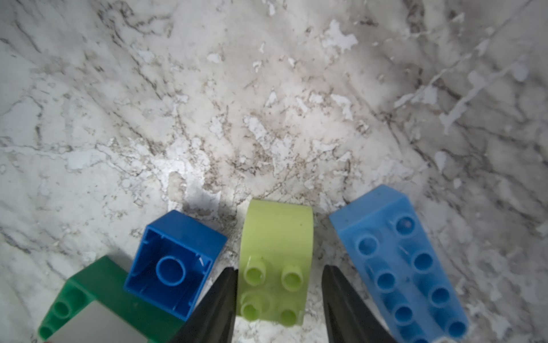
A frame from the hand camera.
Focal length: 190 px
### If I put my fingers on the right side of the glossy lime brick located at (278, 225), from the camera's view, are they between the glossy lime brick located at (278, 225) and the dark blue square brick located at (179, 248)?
No

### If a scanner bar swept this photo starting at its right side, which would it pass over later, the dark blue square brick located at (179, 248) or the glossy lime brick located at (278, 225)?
The dark blue square brick

